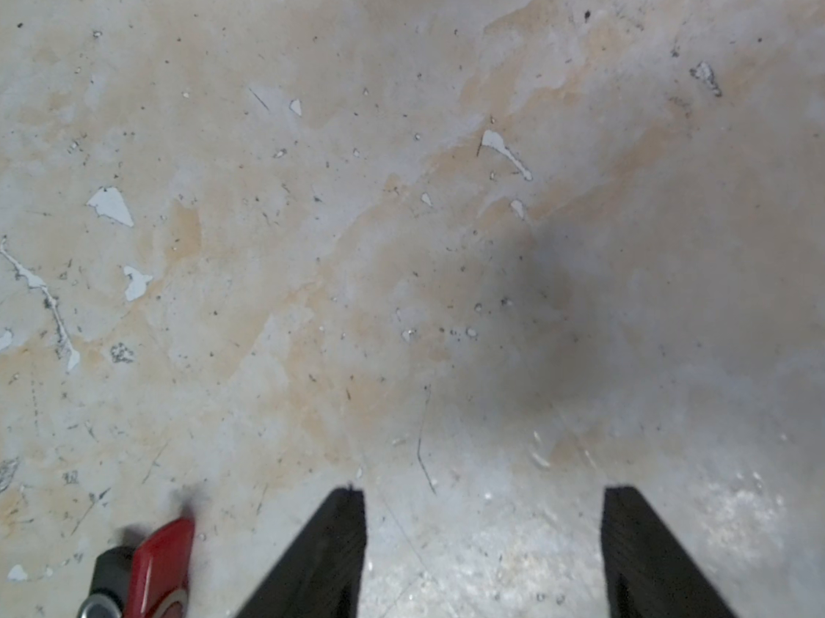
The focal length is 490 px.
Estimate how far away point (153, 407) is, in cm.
17.0
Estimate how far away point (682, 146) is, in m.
0.147
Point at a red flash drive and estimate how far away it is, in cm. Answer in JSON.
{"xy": [154, 616], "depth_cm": 14.9}
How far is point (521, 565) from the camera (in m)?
0.144
